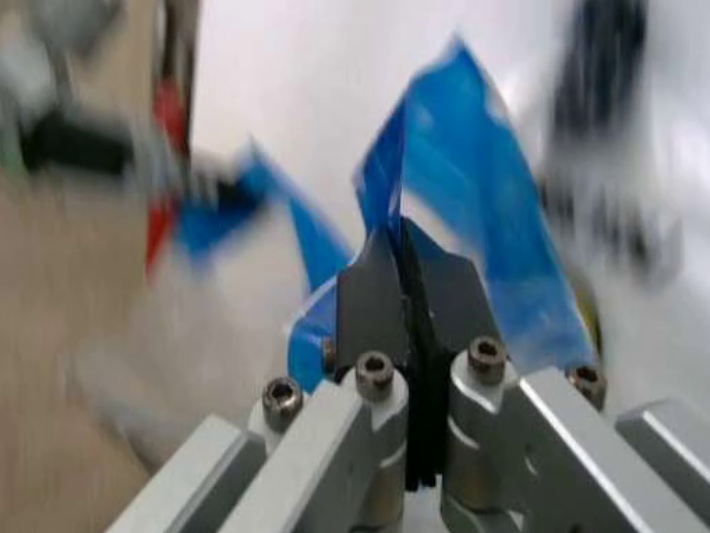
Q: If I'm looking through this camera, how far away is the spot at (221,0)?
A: 86.5 centimeters
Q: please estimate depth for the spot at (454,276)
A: 11.4 centimeters
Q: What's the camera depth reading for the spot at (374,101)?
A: 57.9 centimeters
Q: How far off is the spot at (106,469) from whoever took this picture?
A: 82.3 centimeters
